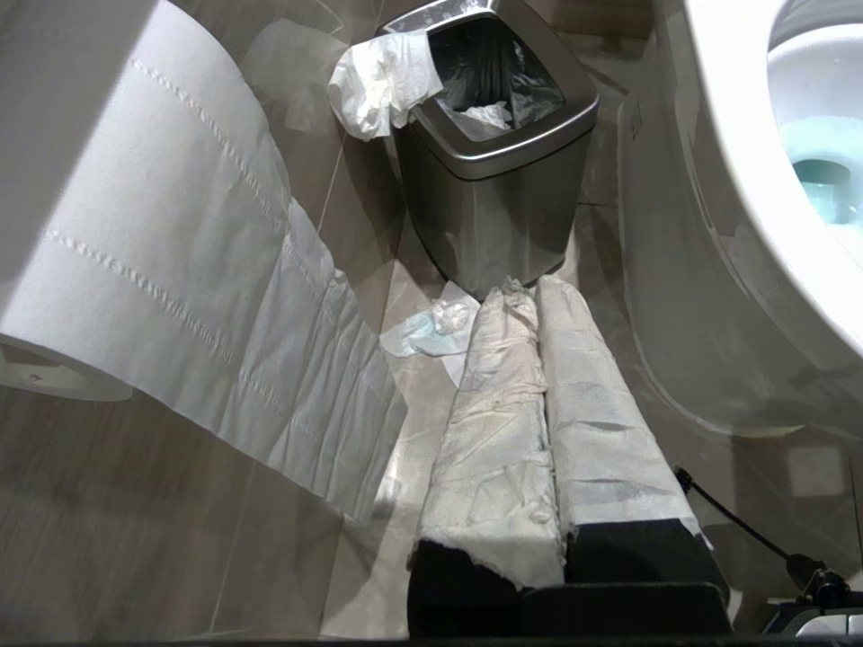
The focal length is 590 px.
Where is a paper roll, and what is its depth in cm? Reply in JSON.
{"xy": [112, 248], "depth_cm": 14.8}
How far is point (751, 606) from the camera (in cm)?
65.3
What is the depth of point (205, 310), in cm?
18.2
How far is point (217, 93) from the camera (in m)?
0.170
